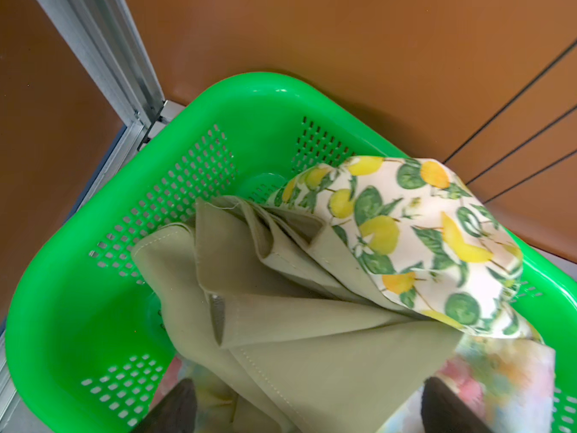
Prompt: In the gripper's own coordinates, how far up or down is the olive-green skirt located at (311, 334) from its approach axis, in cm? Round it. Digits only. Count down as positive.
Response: +4

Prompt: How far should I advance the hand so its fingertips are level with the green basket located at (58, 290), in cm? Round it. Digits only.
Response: 8

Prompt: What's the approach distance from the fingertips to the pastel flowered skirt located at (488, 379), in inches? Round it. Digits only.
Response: 2

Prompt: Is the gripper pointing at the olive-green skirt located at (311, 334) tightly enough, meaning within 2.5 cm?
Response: No.

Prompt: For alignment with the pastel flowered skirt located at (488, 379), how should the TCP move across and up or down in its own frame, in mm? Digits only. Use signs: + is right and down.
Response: +112, +70

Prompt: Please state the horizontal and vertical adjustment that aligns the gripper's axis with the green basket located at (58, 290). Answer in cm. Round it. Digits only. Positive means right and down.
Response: -15, +2

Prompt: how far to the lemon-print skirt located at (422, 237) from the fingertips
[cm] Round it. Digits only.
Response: 10

